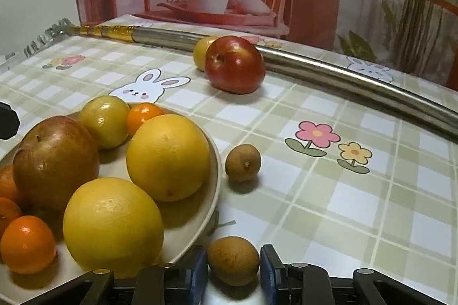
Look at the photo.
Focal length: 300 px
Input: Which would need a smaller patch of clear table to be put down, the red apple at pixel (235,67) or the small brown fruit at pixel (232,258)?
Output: The small brown fruit
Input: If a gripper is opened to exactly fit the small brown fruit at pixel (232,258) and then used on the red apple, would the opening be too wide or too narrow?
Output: Too narrow
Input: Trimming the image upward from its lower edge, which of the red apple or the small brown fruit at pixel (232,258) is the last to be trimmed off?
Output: The red apple
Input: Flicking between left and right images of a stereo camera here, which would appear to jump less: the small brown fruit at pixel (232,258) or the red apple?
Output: The red apple
